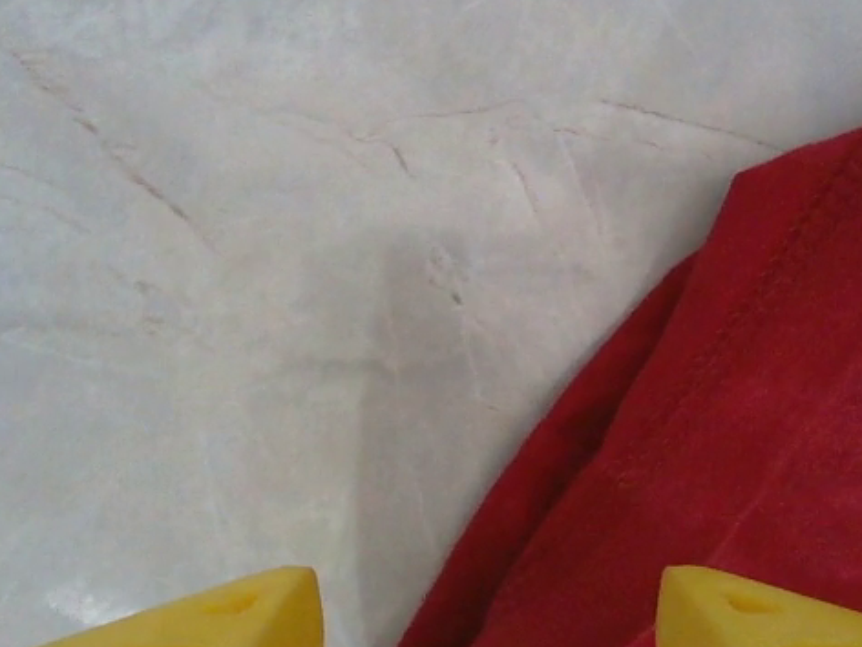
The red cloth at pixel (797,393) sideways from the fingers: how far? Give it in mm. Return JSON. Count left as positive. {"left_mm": -52}
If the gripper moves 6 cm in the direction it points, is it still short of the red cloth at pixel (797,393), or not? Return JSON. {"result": false}
